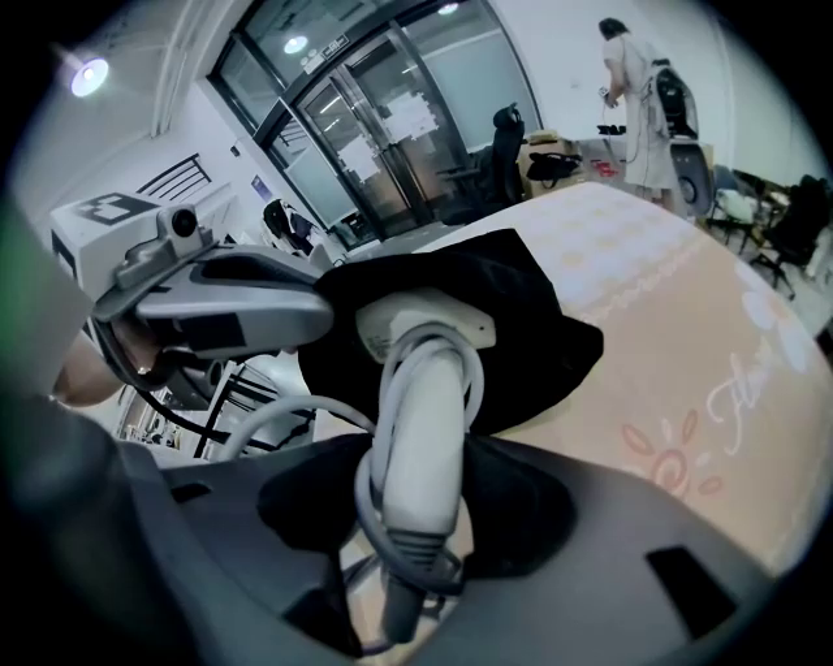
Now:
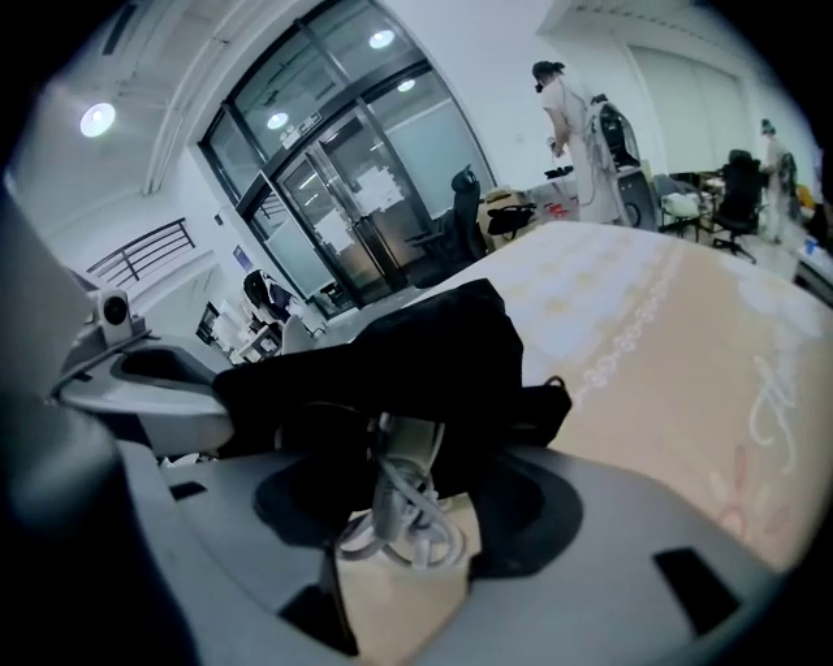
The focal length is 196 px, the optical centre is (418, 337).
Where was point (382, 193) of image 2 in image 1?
[414, 120]
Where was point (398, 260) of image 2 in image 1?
[427, 193]
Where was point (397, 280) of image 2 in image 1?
[424, 214]
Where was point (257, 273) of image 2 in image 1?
[277, 203]
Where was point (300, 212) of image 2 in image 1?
[322, 138]
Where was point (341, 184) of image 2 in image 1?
[369, 108]
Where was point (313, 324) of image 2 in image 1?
[333, 255]
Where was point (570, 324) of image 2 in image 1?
[580, 276]
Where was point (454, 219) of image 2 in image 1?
[492, 157]
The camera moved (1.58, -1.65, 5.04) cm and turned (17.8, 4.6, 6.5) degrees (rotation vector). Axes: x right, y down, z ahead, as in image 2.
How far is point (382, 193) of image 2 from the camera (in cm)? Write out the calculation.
Match in image 1: (414, 120)
Lens distortion: too large to triangulate
Depth by eye ≈ 208.6 cm
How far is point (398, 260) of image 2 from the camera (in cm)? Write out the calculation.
Match in image 1: (427, 193)
Lens distortion: too large to triangulate
Depth by eye ≈ 265.7 cm
